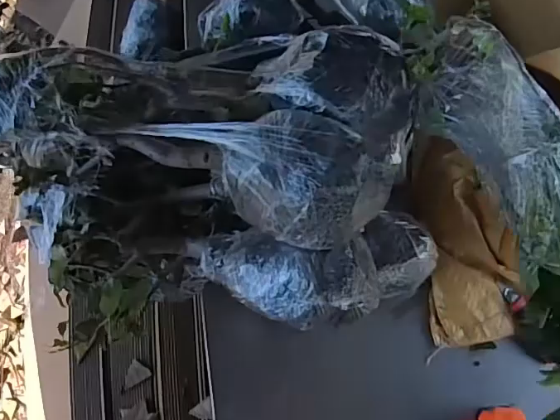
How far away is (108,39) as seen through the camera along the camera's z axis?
122.0 centimetres

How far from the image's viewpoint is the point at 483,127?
1.377 ft

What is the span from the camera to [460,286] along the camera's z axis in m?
0.711

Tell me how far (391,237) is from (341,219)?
0.182 metres

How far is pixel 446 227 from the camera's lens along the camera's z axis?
71.5 cm

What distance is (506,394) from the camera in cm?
68.0

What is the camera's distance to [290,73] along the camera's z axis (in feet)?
1.751

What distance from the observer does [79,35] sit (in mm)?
1262

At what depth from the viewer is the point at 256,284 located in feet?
1.791

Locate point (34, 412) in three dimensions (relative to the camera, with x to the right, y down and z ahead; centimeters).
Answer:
(-74.5, 59.1, 131.7)

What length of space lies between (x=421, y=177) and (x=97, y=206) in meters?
0.484

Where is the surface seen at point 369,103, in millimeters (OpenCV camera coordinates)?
(92, -112, 516)

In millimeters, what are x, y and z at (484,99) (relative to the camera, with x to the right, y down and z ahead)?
(177, -100, 414)

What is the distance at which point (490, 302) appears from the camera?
2.331 feet
